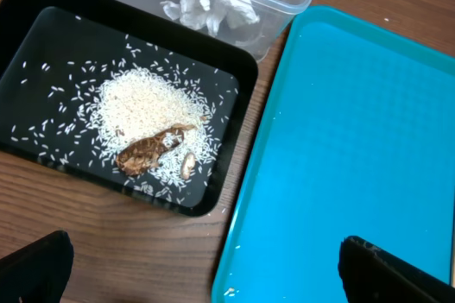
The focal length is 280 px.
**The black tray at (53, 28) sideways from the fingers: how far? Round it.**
Left 17 cm

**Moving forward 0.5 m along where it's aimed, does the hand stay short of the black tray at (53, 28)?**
No

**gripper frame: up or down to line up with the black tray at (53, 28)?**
Up

